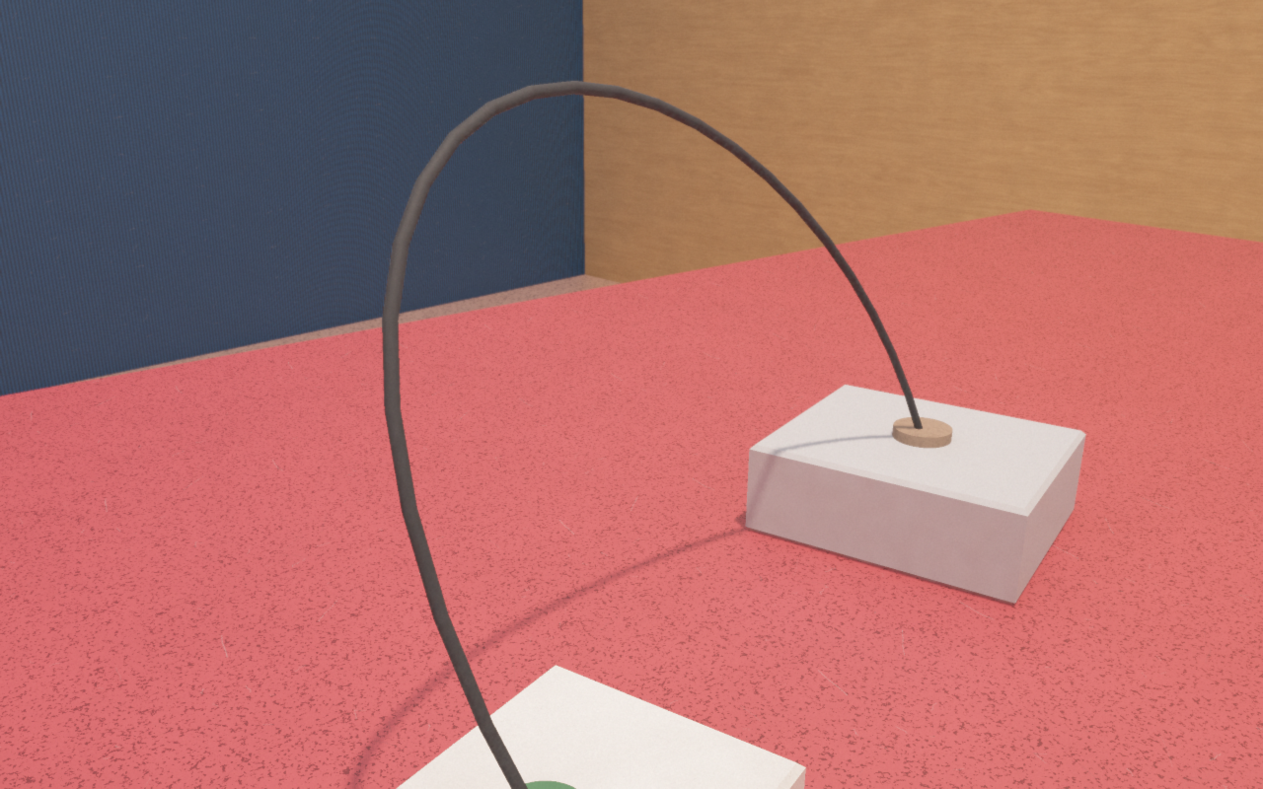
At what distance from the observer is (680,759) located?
0.931 feet

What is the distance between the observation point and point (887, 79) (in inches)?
119.68

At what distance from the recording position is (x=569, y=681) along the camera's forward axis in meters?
0.318

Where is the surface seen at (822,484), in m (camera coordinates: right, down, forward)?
(0.081, 0.038, 0.444)

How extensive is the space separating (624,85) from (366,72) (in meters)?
0.951

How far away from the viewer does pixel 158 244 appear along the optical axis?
2.917 meters

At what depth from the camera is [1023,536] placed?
40.0 cm

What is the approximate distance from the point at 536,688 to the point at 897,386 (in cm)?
41.5

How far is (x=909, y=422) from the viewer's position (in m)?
0.472

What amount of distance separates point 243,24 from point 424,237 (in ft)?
2.893

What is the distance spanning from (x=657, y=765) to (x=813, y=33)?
3.177 m

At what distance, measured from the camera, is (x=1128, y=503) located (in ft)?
1.649

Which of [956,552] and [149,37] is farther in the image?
[149,37]

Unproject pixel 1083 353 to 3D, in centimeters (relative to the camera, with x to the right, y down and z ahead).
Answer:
(31.8, -2.9, 73.7)

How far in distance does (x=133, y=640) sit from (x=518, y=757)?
18.2 centimetres

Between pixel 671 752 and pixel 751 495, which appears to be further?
pixel 751 495

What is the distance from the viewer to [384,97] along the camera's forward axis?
331.5 cm

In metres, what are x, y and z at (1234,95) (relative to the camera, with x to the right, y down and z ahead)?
(1.402, -0.696, 2.438)

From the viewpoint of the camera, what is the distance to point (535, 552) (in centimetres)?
45.0

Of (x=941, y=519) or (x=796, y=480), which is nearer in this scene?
(x=941, y=519)

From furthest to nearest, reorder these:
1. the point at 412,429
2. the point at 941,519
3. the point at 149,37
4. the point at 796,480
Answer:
the point at 149,37 > the point at 412,429 > the point at 796,480 > the point at 941,519

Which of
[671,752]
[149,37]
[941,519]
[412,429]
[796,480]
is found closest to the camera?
[671,752]

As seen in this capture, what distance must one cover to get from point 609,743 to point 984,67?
9.482ft
